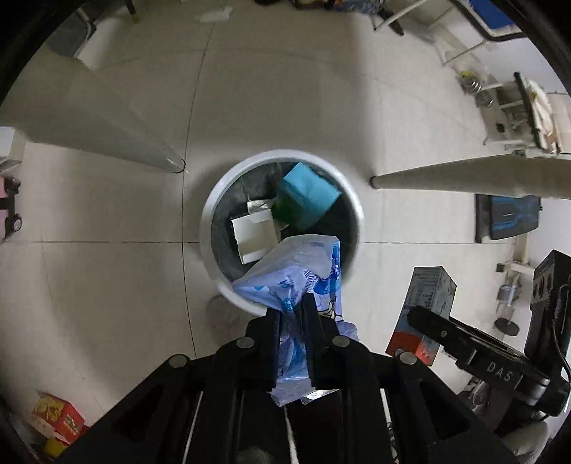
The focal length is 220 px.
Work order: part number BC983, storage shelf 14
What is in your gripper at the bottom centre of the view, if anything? A crumpled blue-and-white plastic wrapper
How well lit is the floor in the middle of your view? The floor in the middle of the view is well lit.
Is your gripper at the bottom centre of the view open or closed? Closed
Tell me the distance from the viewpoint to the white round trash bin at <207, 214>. Estimated at 34.0 centimeters.
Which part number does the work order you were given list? The work order lists part number BC983.
